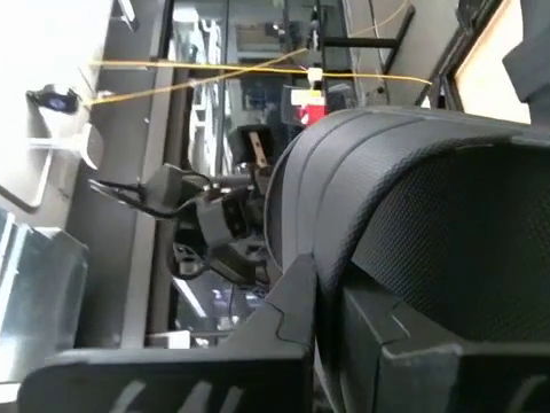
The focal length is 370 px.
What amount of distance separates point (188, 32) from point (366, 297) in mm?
4798

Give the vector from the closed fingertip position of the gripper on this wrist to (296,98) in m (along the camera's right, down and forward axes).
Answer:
(0.161, -0.893, 2.891)

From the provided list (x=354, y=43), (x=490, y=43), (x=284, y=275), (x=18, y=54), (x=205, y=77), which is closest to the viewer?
(x=284, y=275)

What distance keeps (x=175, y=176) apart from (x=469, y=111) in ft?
1.95

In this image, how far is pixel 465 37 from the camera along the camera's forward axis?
69.1 centimetres

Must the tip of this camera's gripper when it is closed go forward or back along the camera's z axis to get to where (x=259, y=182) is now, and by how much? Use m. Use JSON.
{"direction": "forward", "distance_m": 0.318}

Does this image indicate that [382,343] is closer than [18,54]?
Yes

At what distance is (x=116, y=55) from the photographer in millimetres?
3918

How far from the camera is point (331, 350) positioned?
8.9 cm

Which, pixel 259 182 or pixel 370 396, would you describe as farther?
pixel 259 182

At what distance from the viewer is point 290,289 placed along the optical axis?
0.263 feet

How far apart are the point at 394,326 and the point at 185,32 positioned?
15.778ft

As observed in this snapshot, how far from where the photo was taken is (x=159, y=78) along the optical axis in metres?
4.06

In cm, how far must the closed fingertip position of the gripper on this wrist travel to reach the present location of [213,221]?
33.6

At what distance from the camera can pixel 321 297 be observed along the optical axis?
0.287 feet

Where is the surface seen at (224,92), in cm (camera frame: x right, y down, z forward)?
(-59.1, -133.5, 437.6)

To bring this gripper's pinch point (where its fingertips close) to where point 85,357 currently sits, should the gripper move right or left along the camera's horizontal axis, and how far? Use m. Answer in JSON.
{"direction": "left", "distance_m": 0.033}

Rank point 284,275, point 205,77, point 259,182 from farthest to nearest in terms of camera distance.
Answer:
point 205,77, point 259,182, point 284,275

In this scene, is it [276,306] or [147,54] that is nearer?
[276,306]

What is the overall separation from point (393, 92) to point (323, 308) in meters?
4.13

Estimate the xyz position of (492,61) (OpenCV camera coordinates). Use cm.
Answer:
(38.7, -25.8, 64.1)

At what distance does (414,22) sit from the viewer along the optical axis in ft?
10.67

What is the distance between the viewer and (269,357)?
0.115ft

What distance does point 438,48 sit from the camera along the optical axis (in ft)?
9.26

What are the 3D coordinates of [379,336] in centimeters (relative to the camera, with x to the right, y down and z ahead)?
(1.7, 2.2, 6.1)

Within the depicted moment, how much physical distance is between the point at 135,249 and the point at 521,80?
349.3cm

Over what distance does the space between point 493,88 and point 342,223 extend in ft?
2.29
